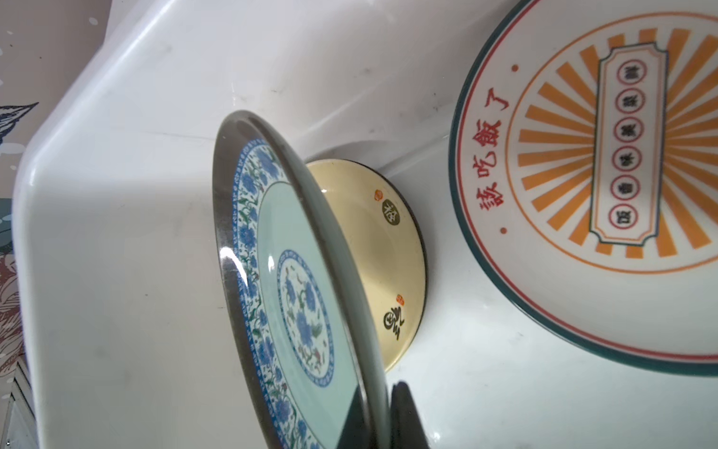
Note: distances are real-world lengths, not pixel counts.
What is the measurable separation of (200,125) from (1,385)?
2.462ft

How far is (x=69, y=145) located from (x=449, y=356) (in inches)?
9.62

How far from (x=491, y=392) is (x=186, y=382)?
0.201m

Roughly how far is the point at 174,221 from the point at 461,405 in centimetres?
23.6

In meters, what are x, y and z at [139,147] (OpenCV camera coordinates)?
(-0.125, -0.042, 0.193)

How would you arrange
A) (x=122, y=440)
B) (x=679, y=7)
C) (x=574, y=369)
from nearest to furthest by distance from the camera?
(x=679, y=7) < (x=574, y=369) < (x=122, y=440)

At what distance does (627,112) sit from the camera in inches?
5.53

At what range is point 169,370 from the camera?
0.736 feet

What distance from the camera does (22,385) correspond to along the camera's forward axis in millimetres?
605

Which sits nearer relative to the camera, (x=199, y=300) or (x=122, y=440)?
(x=122, y=440)

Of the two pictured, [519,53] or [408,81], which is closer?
[519,53]

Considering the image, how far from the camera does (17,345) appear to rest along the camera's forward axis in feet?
2.005

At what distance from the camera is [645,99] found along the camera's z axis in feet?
0.449

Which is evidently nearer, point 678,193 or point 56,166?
point 678,193

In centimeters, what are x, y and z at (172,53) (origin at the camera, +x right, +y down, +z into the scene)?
(-7.9, -6.9, 14.3)

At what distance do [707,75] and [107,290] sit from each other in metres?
0.334

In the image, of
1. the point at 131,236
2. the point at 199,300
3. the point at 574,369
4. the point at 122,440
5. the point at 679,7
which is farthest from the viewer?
the point at 199,300

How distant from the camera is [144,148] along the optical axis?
19.6 centimetres

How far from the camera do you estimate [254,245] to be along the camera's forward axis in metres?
0.166

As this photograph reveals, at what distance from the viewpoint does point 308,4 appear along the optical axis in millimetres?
136

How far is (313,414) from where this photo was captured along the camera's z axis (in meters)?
0.143

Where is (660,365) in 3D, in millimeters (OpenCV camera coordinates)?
(128, 56, 128)

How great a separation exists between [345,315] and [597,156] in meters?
0.151
